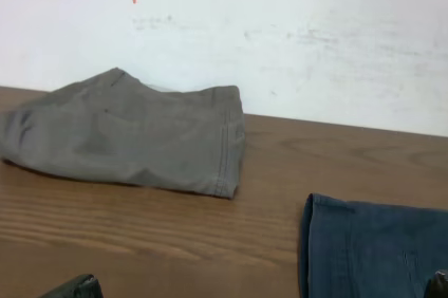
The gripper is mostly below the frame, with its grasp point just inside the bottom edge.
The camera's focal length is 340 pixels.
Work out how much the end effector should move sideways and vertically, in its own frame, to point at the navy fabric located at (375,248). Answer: 0.111 m to the right, 0.149 m down
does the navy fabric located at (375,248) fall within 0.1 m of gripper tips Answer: no
